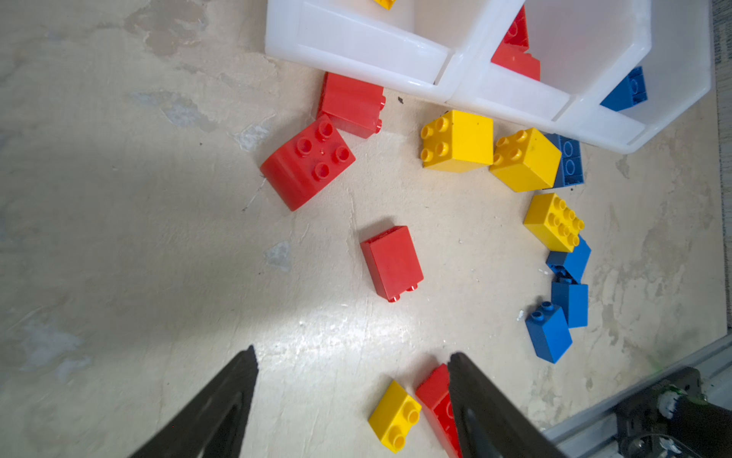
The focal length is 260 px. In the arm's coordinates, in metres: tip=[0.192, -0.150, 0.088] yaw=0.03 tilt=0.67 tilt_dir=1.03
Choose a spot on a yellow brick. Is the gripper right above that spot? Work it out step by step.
Yellow brick: pixel (458, 136)
Where the gripper would land: (310, 317)
Error right in the picture ≈ 0.093 m
Error up in the picture ≈ 0.111 m
Picture right, in the arm's axes = (cos(yaw), sin(yaw)) = (cos(0.03), sin(0.03)) = (1.000, 0.030)
Picture up, in the arm's axes = (-sin(yaw), cos(yaw)) = (-0.030, 1.000)
Move = error right × picture right + error up × picture up = 0.093 × (1.000, 0.030) + 0.111 × (-0.030, 1.000) = (0.090, 0.114) m
Target = tip + move = (0.192, -0.150) + (0.090, 0.114) = (0.282, -0.036) m
Length of the move = √(0.090² + 0.114²) = 0.145 m
Lined up (within 0.02 m)? 0.145 ≥ 0.02, so no
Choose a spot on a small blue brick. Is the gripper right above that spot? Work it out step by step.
Small blue brick: pixel (570, 294)
Where the gripper would land: (310, 317)
Error right in the picture ≈ 0.241 m
Error up in the picture ≈ -0.002 m
Picture right, in the arm's axes = (cos(yaw), sin(yaw)) = (cos(0.03), sin(0.03)) = (1.000, 0.030)
Picture up, in the arm's axes = (-sin(yaw), cos(yaw)) = (-0.030, 1.000)
Move = error right × picture right + error up × picture up = 0.241 × (1.000, 0.030) + (-0.002) × (-0.030, 1.000) = (0.241, 0.005) m
Target = tip + move = (0.192, -0.150) + (0.241, 0.005) = (0.433, -0.145) m
Length of the move = √(0.241² + 0.005²) = 0.241 m
Lined up (within 0.02 m)? 0.241 ≥ 0.02, so no
